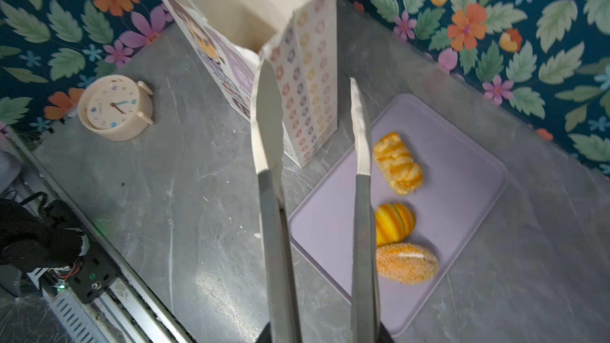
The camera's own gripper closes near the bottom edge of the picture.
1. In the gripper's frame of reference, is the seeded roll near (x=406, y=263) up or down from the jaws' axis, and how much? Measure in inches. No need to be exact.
down 6in
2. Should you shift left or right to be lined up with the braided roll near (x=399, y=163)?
right
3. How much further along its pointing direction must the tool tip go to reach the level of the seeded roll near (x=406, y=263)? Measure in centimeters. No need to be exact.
approximately 23cm
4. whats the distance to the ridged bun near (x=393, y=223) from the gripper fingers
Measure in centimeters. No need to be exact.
approximately 32cm
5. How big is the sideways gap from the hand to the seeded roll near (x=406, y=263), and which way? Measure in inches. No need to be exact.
right 5in
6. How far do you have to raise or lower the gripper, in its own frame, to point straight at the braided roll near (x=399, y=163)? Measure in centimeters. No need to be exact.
down 5cm
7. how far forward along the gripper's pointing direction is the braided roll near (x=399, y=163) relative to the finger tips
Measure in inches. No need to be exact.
approximately 13in
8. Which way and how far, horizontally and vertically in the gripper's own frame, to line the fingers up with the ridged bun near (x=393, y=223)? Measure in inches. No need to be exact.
right 5in / down 5in
